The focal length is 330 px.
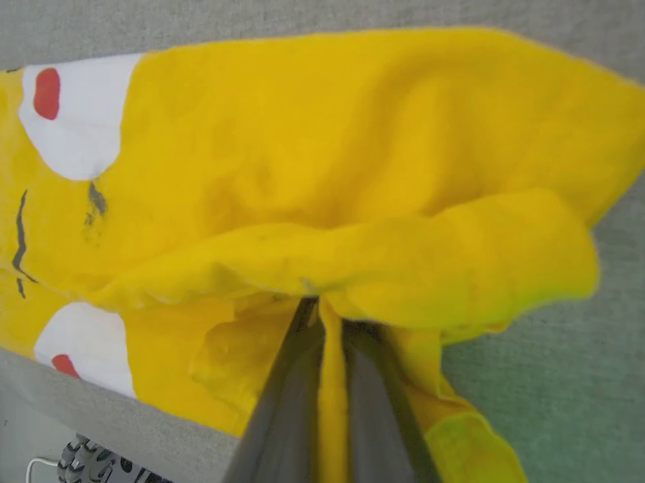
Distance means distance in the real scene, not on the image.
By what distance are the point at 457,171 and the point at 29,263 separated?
0.190 m

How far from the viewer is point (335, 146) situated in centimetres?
8.9

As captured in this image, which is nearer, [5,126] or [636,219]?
[636,219]

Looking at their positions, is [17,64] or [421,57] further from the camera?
[17,64]

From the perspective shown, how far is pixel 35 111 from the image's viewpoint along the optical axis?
148 mm

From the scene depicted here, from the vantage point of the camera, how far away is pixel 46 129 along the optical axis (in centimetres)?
14.5

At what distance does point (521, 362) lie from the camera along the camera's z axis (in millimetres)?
86

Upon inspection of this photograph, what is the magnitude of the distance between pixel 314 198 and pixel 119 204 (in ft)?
0.276

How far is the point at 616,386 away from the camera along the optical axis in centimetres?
7.7

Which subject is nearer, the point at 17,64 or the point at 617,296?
the point at 617,296

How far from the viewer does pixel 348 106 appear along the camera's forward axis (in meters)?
0.087

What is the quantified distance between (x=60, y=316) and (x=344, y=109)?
0.162 meters

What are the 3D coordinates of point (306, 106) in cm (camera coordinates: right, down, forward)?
(-0.5, -3.8, 9.4)

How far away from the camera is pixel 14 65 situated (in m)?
0.173

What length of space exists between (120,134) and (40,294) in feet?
0.322

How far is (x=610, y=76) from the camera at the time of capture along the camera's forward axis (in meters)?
0.069

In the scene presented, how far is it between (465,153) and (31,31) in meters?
0.223

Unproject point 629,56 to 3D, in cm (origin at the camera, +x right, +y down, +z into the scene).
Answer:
(7.0, -4.2, 6.9)

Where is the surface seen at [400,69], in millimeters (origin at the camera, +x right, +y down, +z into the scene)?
(20, -43, 82)

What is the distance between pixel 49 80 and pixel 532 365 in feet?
0.692

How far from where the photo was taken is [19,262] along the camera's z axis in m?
0.162
